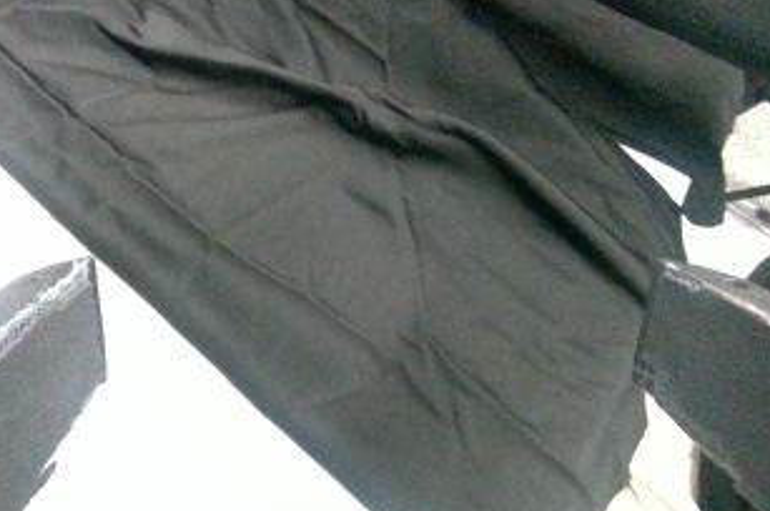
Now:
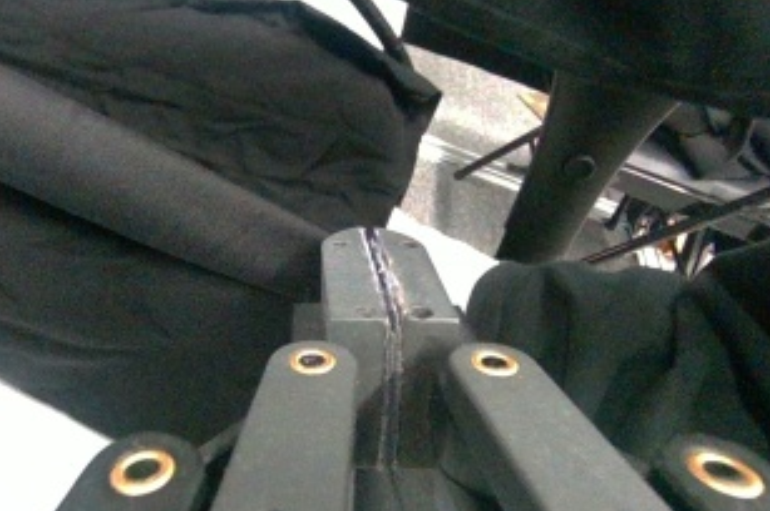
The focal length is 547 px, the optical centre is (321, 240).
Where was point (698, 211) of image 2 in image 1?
out of view
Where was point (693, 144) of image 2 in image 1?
out of view
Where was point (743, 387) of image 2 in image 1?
out of view
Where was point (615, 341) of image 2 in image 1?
out of view
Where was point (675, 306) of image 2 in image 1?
out of view
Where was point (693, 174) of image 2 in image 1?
out of view
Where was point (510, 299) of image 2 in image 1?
out of view
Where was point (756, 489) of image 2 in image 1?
on the gripper
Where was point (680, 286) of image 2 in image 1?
out of view
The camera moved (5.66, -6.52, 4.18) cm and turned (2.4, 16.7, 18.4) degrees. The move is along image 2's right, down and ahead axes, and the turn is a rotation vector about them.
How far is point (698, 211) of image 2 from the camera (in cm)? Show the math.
In image 1: out of view, so can't triangulate
Estimated depth ≈ 85.6 cm
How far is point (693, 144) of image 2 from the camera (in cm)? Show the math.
In image 1: out of view, so can't triangulate
Estimated depth ≈ 81.9 cm
